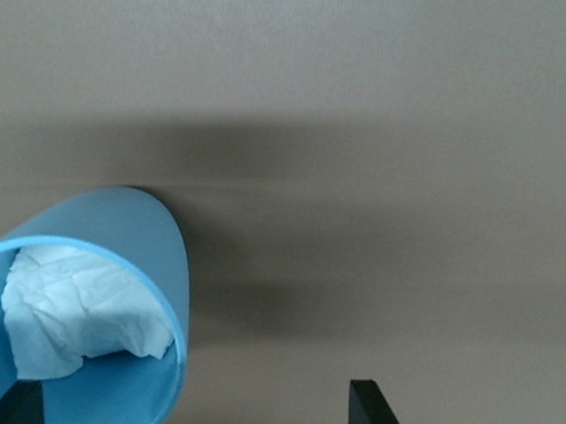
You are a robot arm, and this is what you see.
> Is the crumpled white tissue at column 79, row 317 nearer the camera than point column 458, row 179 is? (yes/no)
yes
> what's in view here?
A wrist-camera view of a plain greyish surface with a blue cup-like container at the lower left holding a wad of white tissue, and dark gripper tips at the bottom edge.
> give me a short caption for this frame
A blue cup with crumpled white tissue inside, lying on a plain grey surface.
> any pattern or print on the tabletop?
No, it's plain grey-beige with just soft shadows across it.
